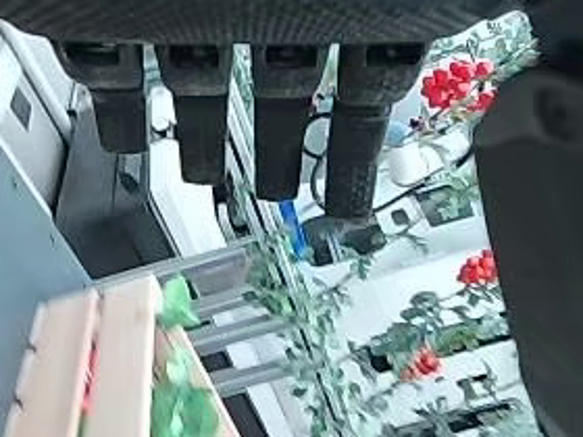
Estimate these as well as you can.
**Question:** Depth estimate for the spot at pixel (382, 80), please. A rough figure will do. Reply in plain English.
**Answer:** I'd estimate 11 centimeters.

**Question:** What's the depth of the spot at pixel (140, 423) in this frame? A rough figure will do. Reply in plain English.
**Answer:** The spot at pixel (140, 423) sits about 51 centimeters away.

**Question:** From the camera, how far is the spot at pixel (44, 294)? A rough figure will do. Reply in plain English.
**Answer:** I'd estimate 66 centimeters.

**Question:** Need depth of the spot at pixel (321, 11) from the camera. A rough figure will do. Reply in plain English.
**Answer:** Approximately 7 centimeters.

